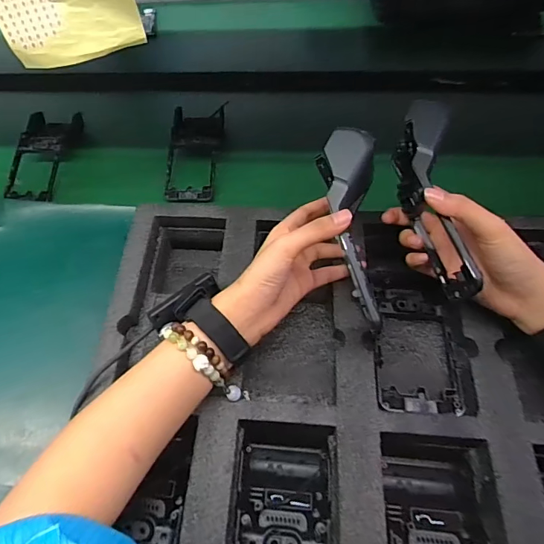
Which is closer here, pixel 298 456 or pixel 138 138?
pixel 298 456

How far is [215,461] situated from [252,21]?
0.926m

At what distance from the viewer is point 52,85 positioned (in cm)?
85.1

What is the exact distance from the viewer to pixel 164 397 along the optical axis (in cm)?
33.9

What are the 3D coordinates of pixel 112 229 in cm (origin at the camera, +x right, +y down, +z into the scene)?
(-21.7, -5.8, 56.5)

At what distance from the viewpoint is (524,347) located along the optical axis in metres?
0.404

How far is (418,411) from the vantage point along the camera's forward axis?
39.2 cm

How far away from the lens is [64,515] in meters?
0.286

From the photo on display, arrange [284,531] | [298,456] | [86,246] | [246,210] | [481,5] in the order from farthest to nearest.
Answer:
1. [481,5]
2. [86,246]
3. [246,210]
4. [298,456]
5. [284,531]

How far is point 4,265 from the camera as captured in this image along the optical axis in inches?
21.59

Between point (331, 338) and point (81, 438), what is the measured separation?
236 mm

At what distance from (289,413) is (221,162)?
16.00 inches

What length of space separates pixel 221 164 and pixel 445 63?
54.4 centimetres

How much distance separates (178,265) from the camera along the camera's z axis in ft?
1.740

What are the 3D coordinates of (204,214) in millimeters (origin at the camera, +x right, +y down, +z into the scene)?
(-78, -66, 480)

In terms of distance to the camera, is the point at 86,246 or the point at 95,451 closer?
the point at 95,451

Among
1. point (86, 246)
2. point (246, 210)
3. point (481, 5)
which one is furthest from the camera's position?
point (481, 5)

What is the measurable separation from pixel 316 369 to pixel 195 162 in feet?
1.162

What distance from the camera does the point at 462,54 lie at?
2.851ft

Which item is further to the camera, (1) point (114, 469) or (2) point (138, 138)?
(2) point (138, 138)

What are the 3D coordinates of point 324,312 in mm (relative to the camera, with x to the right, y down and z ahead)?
(51, 39, 450)

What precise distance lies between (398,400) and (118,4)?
43.8 cm

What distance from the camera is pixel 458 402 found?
40.0cm
